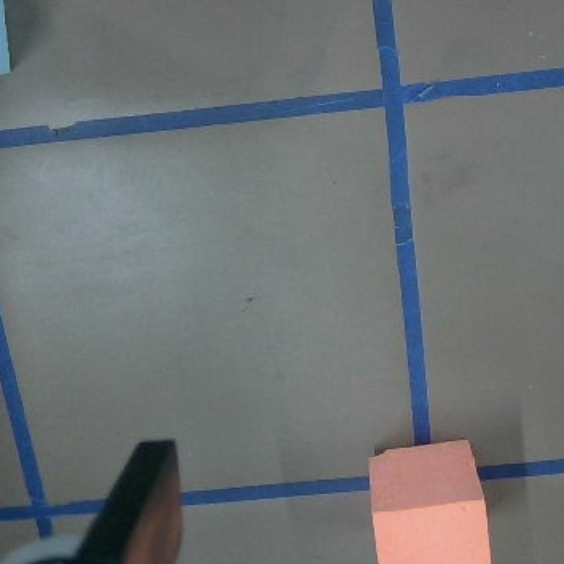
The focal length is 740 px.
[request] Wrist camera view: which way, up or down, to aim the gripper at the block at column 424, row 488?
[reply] Down.
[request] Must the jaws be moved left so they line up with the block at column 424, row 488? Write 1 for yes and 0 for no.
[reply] 0
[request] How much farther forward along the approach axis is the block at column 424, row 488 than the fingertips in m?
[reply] 0.236 metres.
